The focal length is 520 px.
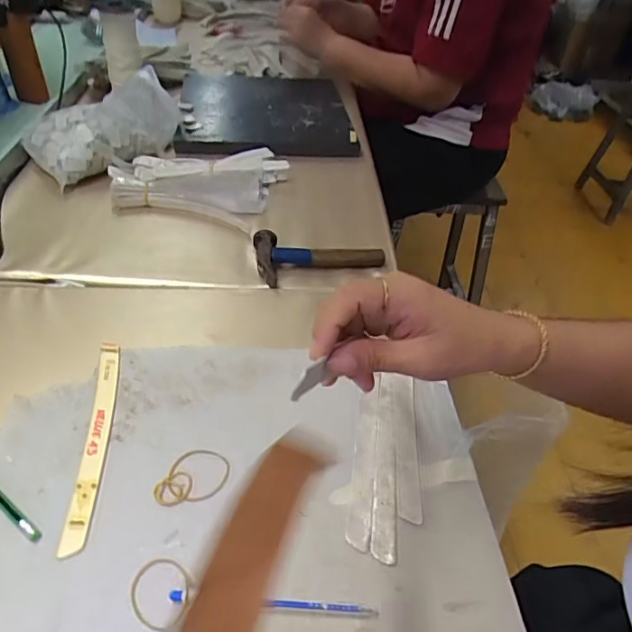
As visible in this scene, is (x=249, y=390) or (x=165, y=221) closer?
(x=249, y=390)

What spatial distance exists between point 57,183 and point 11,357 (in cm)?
32.1

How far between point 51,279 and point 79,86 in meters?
0.613

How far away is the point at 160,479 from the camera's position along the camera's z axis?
1.360ft

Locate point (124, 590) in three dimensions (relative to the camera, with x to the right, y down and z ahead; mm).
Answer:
(-132, 188, 356)

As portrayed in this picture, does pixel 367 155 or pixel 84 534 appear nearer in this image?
pixel 84 534

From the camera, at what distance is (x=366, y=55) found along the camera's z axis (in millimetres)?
968

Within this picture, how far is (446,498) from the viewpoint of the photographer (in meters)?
0.418

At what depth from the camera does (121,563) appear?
0.367 m

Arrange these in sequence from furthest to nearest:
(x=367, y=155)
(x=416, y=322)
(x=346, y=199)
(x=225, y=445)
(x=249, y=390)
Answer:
(x=367, y=155) > (x=346, y=199) > (x=249, y=390) > (x=225, y=445) > (x=416, y=322)

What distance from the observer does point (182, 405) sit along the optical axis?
473mm

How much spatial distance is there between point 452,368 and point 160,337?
32.1 cm

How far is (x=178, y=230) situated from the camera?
68.1 cm

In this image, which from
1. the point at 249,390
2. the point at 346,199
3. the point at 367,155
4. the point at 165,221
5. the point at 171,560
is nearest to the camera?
the point at 171,560

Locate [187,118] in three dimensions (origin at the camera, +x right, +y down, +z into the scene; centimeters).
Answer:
(-21.1, -32.3, 85.1)

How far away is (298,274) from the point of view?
63.3cm

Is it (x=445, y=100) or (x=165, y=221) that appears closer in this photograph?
(x=165, y=221)

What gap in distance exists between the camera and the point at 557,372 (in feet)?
1.189

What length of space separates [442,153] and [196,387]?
81.1 centimetres

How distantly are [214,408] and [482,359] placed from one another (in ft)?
0.839

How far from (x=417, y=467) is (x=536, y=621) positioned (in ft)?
0.474

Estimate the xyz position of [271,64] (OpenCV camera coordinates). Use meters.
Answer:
(-0.095, -0.535, 1.106)

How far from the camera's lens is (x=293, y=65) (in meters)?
1.160
